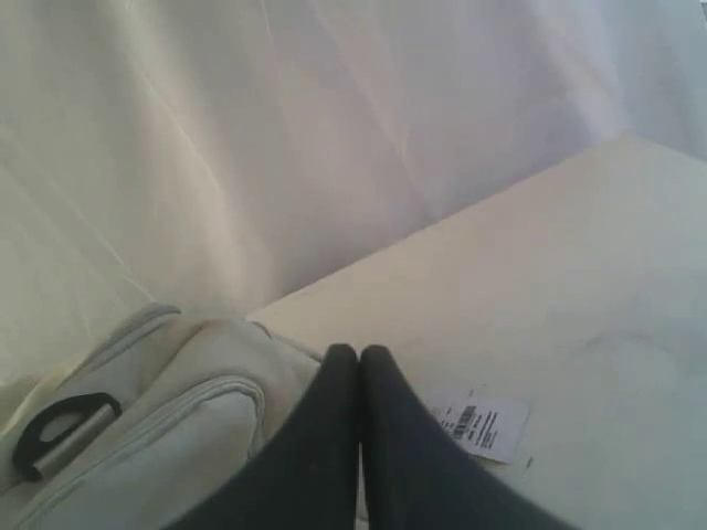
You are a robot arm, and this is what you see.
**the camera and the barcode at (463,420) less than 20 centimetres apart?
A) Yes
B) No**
B

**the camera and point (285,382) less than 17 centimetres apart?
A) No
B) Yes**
A

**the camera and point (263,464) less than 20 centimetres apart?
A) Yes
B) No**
A

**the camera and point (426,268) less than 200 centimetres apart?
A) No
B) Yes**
B

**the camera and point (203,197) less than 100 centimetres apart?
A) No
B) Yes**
B

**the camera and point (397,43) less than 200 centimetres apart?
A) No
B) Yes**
B

